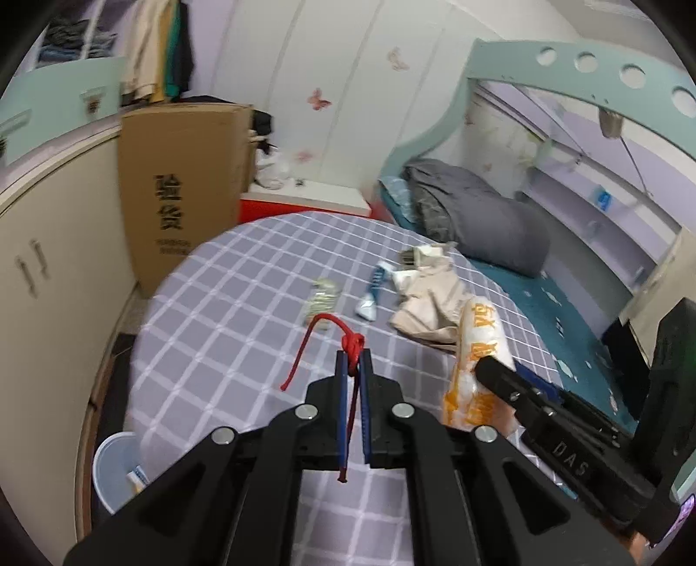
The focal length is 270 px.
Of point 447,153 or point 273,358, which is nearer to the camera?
point 273,358

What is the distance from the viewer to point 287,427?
0.228 ft

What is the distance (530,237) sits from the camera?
47.08 inches

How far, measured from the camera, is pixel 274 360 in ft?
0.760

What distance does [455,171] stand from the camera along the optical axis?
1.413 metres

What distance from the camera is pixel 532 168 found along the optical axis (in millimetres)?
1622

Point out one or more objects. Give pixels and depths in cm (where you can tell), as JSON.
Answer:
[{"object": "grey duvet", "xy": [483, 222], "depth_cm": 113.3}, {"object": "tall cardboard box", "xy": [183, 192], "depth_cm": 75.3}, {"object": "pale blue bin", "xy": [115, 468]}, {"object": "green wrapper", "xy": [321, 298], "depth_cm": 30.7}, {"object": "grey checked table", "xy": [244, 305], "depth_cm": 26.9}, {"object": "knotted red string", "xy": [351, 344]}]

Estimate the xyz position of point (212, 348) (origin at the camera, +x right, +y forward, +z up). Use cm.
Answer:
(-12.6, 21.9, -5.3)

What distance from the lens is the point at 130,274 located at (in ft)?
2.906

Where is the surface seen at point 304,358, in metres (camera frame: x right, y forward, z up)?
(-0.043, 0.243, -0.063)

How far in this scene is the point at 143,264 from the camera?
2.922ft

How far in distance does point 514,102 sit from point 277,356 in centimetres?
205.5

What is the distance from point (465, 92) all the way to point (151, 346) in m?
1.864

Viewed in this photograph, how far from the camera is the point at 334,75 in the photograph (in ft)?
3.645

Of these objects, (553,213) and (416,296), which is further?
(553,213)

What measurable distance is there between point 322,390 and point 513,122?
6.967 feet

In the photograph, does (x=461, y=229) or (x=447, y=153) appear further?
(x=447, y=153)

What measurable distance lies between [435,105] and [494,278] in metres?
1.097
